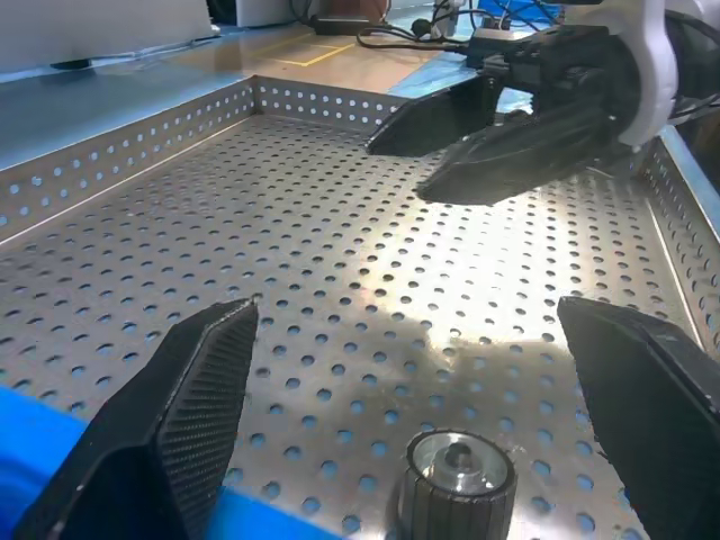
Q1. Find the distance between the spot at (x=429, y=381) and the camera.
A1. 187 mm

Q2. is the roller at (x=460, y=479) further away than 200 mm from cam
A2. no

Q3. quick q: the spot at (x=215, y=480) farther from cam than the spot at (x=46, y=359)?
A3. no

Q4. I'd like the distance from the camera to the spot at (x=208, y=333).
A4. 81 mm

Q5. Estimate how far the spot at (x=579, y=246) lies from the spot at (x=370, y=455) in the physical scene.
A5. 203 mm

